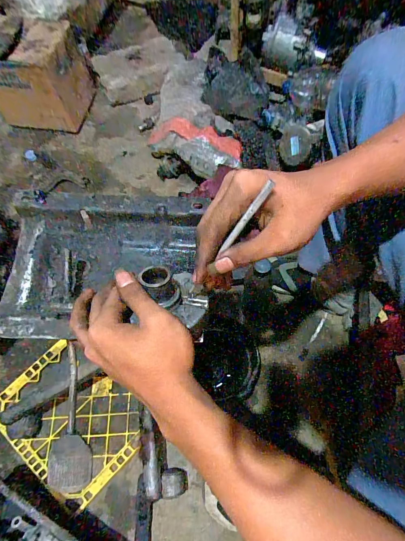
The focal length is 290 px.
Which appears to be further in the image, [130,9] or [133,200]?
[130,9]

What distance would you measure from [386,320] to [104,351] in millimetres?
446

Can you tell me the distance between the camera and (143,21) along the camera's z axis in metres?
1.27

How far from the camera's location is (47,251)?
0.36 m

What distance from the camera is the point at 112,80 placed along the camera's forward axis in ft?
3.42

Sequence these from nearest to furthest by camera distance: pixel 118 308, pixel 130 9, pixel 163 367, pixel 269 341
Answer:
pixel 163 367
pixel 118 308
pixel 269 341
pixel 130 9

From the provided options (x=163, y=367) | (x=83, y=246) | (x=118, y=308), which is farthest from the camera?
(x=83, y=246)

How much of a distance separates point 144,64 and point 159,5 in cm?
36.2

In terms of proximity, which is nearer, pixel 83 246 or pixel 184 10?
pixel 83 246

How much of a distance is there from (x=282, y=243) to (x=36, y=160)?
3.119 feet

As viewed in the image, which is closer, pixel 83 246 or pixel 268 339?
pixel 83 246

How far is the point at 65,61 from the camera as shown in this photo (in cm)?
95.8

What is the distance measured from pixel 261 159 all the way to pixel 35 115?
26.86 inches

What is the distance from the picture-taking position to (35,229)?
372mm

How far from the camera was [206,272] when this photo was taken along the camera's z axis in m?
0.26

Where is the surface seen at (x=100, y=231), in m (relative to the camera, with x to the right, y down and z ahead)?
(-0.120, -0.038, 0.376)

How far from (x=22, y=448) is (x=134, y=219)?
1.948 ft

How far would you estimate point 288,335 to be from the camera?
0.68 metres

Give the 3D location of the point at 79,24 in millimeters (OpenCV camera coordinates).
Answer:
(-362, -713, 1075)

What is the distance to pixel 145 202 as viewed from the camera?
14.59 inches

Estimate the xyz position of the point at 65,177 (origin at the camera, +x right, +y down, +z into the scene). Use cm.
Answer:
(-39.1, -24.5, 94.8)

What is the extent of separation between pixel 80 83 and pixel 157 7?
1.687 feet

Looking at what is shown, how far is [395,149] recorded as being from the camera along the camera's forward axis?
27.0cm
